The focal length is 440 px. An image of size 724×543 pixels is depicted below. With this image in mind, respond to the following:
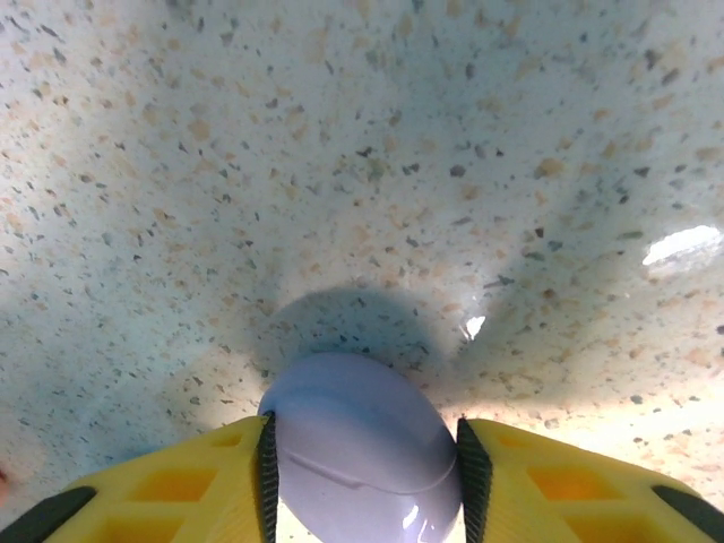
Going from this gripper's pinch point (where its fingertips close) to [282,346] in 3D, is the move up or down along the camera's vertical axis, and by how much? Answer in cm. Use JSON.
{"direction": "up", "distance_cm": 1.7}

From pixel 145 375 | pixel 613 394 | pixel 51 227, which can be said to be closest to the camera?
pixel 613 394

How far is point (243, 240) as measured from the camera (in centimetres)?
9.4

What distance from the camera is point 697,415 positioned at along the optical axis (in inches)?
3.35

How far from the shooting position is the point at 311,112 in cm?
7.5

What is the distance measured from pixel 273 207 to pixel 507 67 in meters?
0.048

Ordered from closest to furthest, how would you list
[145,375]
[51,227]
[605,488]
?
[605,488]
[51,227]
[145,375]

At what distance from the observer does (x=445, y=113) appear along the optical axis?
69mm

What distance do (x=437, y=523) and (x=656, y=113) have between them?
0.081 m

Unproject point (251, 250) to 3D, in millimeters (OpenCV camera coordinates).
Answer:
(-24, -5, 95)

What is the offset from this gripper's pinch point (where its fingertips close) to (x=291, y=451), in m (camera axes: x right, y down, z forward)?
(-0.017, 0.003, 0.002)

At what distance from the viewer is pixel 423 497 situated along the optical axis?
8.7cm

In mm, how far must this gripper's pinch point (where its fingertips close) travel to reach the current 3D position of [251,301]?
41

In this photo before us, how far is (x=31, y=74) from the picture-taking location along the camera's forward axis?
0.284 ft

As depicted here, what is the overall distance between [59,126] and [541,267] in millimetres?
100

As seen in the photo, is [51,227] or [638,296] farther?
[51,227]

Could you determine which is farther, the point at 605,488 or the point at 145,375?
the point at 145,375

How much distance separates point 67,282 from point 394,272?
92 mm

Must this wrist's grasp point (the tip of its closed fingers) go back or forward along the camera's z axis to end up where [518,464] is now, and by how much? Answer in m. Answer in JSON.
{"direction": "back", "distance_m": 0.025}

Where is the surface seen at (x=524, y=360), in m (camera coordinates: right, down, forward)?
(0.033, 0.017, 0.090)

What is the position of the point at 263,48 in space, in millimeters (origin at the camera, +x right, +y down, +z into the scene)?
(-16, -37, 71)

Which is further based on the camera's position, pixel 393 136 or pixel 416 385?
pixel 416 385

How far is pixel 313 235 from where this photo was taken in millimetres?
88

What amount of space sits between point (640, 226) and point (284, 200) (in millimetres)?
62

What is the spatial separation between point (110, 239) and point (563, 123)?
0.327 feet

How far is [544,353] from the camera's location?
8.8 cm

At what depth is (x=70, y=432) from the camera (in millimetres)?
168
